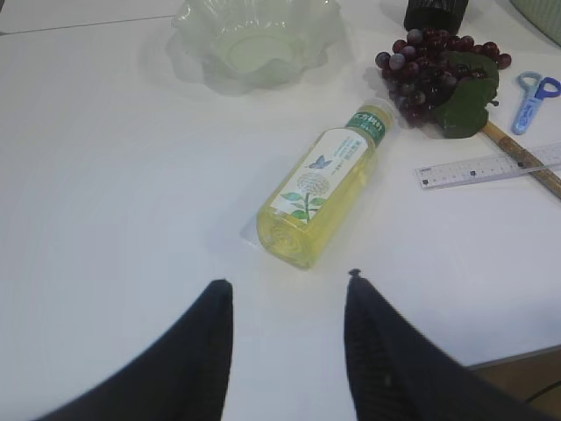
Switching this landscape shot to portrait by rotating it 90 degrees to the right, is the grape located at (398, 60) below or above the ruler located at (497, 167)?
above
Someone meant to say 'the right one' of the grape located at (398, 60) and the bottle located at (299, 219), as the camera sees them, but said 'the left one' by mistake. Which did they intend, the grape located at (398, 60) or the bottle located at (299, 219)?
the grape
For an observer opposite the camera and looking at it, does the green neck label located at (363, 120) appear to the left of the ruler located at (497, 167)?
no
